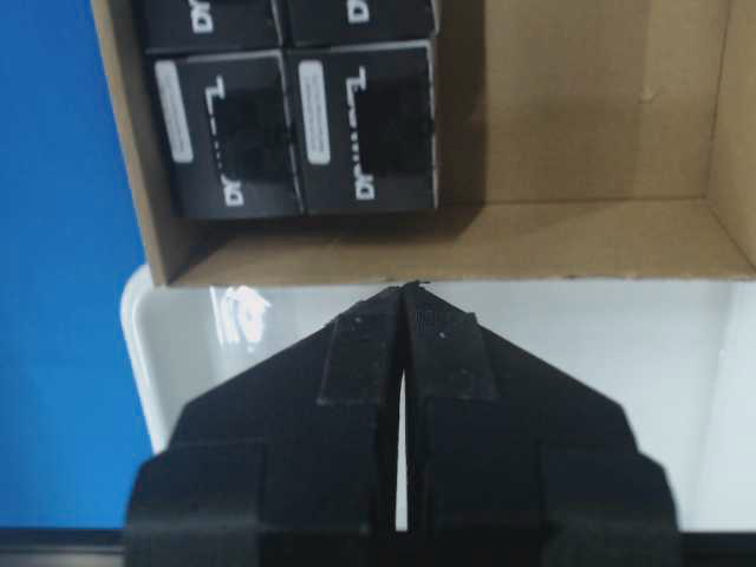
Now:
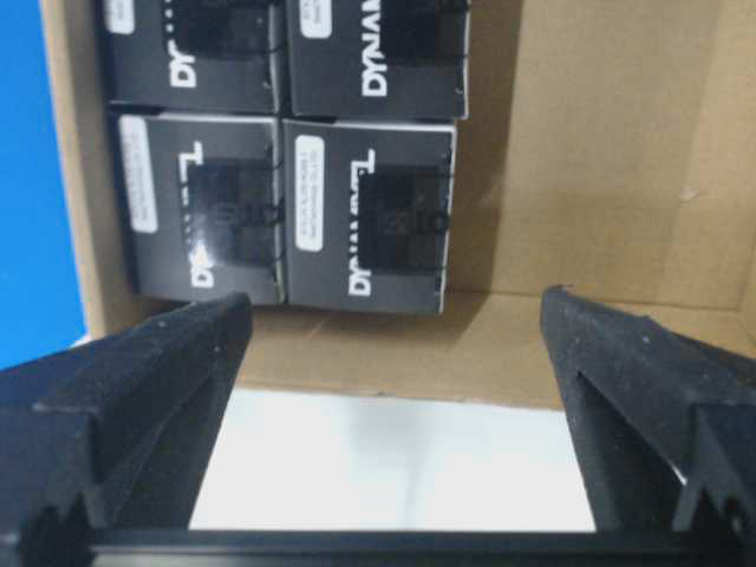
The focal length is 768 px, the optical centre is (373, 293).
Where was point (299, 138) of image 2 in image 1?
[301, 65]
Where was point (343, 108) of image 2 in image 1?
[334, 34]
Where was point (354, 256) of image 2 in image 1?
[357, 164]
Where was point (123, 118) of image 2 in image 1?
[157, 64]
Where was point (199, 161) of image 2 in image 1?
[221, 94]
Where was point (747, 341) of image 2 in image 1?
[713, 219]
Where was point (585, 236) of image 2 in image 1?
[563, 143]
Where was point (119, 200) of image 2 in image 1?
[160, 135]
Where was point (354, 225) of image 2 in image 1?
[354, 136]
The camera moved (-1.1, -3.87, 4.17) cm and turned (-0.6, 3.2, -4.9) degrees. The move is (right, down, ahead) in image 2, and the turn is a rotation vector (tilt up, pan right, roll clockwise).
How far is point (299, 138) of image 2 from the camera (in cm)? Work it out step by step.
Match in image 1: (301, 65)
Lens distortion: small
Corrected for the turn = (301, 65) rotated by (0.6, -3.2, 4.9) degrees = (278, 48)
Disparity in y = 48 - 138 = -90 px
Pixels from centre = 48 - 293 = -245 px
Depth = (focal length * move down - pixels from centre * move ahead) / disparity = (768 * (-3.87) - (-245) * 4.17) / (-90) = (-2972.16 - (-1021.65)) / (-90) = -1950.51 / (-90) = 21.7 cm
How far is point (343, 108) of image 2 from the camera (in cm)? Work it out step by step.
Match in image 1: (334, 34)
Lens distortion: small
Corrected for the turn = (334, 34) rotated by (0.6, -3.2, 4.9) degrees = (313, 20)
Disparity in y = 20 - 108 = -88 px
Pixels from centre = 20 - 293 = -273 px
Depth = (focal length * move down - pixels from centre * move ahead) / disparity = (768 * (-3.87) - (-273) * 4.17) / (-88) = (-2972.16 - (-1138.41)) / (-88) = -1833.75 / (-88) = 20.8 cm
